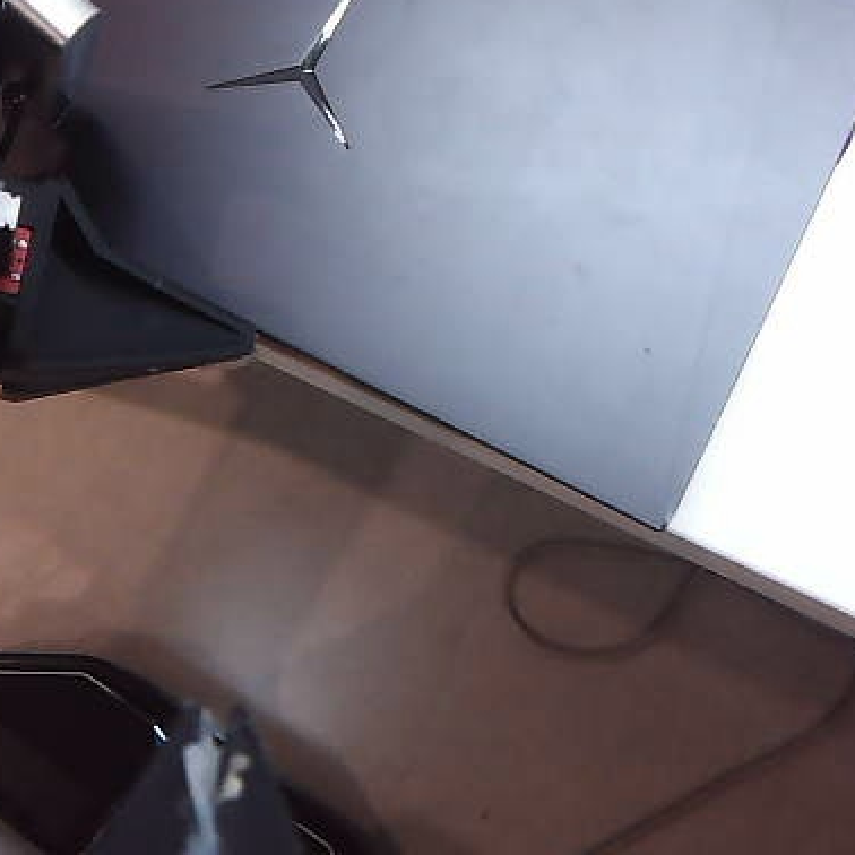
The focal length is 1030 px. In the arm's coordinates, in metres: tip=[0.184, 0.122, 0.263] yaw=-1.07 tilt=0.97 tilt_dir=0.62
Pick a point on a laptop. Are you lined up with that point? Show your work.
Laptop: pixel (485, 73)
Where the gripper would land if it went straight down: (484, 752)
Offset right in the image ~ 0.032 m
Offset up in the image ~ 0.224 m
Image right, in the arm's axes = (cos(yaw), sin(yaw)) = (cos(-1.07), sin(-1.07)) = (0.480, -0.877)
Image up, in the arm's axes = (-sin(yaw), cos(yaw)) = (0.877, 0.480)
Move = offset right * image right + offset up * image up = 0.032 * (0.480, -0.877) + 0.224 * (0.877, 0.480) = (0.212, 0.079) m
New position = tip + move = (0.184, 0.122) + (0.212, 0.079) = (0.396, 0.201) m
Length of the move = sqrt(0.212**2 + 0.079**2) = 0.226 m
Lined up (within 0.02 m)? 0.226 >= 0.02, so no
